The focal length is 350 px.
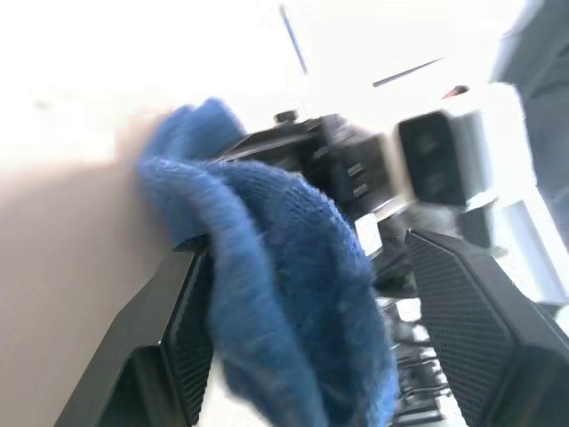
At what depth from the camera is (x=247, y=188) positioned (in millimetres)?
90

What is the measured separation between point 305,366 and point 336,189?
9.3 centimetres

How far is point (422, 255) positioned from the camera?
0.094m

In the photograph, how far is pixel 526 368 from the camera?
56mm

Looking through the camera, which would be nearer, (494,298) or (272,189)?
(494,298)

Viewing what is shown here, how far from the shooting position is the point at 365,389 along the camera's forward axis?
8.2cm

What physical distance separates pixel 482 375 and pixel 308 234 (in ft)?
0.149

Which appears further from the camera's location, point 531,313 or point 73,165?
point 73,165

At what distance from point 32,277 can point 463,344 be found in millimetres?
89

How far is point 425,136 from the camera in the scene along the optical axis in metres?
0.133

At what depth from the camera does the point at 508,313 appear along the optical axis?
0.060 meters

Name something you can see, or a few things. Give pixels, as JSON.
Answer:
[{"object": "sock", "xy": [276, 285]}]

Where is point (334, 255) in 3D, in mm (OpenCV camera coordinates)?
(12, 9, 84)

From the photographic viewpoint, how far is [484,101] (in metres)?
0.118

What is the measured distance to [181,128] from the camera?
0.433 ft

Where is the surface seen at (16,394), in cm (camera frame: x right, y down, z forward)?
(-4.7, 3.1, 6.1)

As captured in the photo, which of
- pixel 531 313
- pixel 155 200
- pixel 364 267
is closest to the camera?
pixel 531 313

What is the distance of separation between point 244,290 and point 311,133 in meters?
0.109
